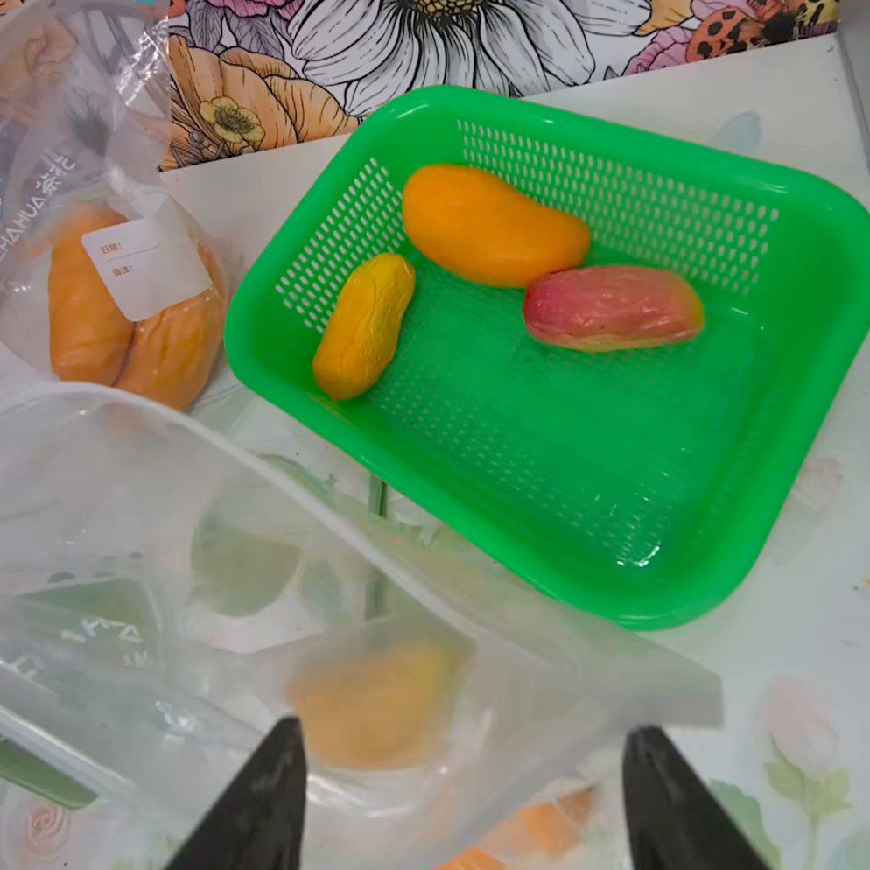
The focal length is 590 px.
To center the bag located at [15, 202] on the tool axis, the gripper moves 11.2 inches left and 1.1 inches up.
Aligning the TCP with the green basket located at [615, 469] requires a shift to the right.
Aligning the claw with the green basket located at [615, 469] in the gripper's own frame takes 3.9 inches right and 5.0 inches down.
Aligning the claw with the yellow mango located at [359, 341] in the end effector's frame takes 3.3 inches left and 2.9 inches down.
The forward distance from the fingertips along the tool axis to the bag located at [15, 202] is 12.5 inches.
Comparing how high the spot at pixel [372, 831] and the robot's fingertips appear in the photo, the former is lower.
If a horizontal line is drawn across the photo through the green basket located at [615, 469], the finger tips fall below it.
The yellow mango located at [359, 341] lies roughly 14.7 inches from the fingertips.
